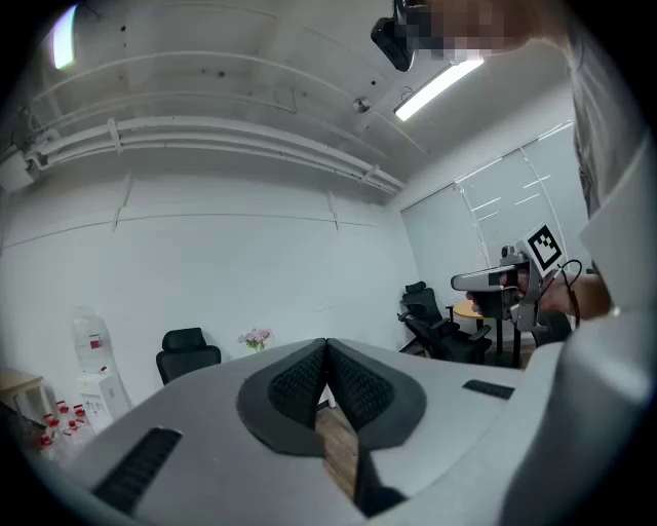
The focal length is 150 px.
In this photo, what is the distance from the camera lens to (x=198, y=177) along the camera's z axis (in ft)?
4.063

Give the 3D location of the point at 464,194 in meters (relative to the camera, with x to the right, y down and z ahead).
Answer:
(2.062, -1.024, 1.745)

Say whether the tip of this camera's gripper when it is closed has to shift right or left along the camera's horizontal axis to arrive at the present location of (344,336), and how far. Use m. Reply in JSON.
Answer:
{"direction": "right", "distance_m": 0.198}

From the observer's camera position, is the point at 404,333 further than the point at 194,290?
Yes

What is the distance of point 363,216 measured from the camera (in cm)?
248.4

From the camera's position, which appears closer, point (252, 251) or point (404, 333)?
point (252, 251)

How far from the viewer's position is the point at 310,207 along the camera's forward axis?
1927 mm

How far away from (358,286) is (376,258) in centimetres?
62.5

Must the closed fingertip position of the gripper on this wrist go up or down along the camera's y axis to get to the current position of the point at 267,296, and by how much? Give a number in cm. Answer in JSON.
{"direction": "down", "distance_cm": 24.7}

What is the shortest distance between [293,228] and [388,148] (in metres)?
2.898

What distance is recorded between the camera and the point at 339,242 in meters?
2.001

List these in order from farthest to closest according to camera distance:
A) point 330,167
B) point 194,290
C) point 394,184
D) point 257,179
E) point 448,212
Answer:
point 394,184, point 448,212, point 330,167, point 257,179, point 194,290

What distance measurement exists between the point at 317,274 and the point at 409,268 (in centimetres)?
175.3

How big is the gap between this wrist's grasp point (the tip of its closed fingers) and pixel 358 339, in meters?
1.882

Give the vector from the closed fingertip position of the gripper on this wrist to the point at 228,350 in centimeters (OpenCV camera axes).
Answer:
(-79.5, 65.4, 92.1)

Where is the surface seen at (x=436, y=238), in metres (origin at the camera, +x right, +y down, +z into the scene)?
(1.770, -0.391, 2.161)

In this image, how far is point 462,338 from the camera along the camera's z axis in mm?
1248

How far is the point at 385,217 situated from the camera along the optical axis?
9.454 ft

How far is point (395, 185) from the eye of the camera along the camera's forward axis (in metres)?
2.533

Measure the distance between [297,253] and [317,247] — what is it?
0.281 meters

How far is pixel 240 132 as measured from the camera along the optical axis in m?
1.076

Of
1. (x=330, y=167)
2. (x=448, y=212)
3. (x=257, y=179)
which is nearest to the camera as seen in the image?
(x=257, y=179)

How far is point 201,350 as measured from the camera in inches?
33.52

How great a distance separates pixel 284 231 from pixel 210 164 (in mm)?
1194

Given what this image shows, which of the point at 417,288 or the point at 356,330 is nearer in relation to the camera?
the point at 356,330

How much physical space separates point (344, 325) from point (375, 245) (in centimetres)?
135.9

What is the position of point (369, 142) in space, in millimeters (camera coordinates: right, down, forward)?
(834, -2356, 2511)
